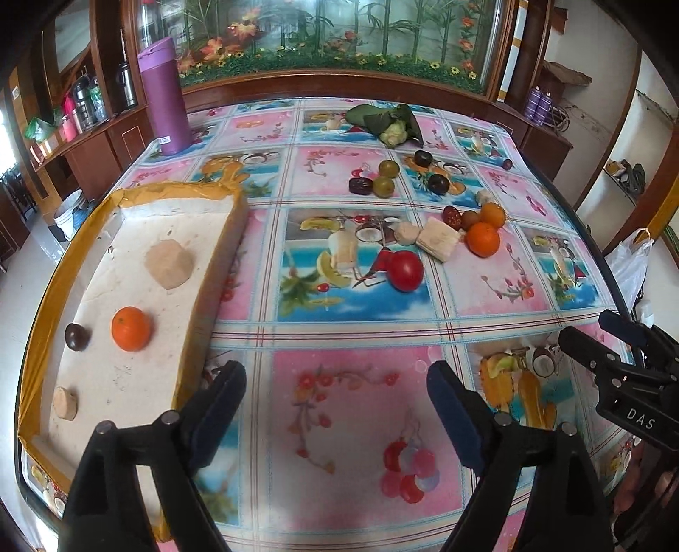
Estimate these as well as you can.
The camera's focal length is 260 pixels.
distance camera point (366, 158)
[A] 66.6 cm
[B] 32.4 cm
[B] 32.4 cm
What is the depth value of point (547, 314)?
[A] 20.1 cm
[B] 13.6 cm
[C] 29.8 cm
[A] 20.1 cm
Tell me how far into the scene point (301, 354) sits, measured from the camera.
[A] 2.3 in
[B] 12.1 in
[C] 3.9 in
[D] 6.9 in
[D] 6.9 in
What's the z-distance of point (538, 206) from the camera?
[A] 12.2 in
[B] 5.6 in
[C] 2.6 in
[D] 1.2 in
[A] 12.2 in
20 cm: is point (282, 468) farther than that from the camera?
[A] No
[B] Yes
[A] No
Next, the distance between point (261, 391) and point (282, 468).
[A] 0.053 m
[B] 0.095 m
[A] 0.053 m
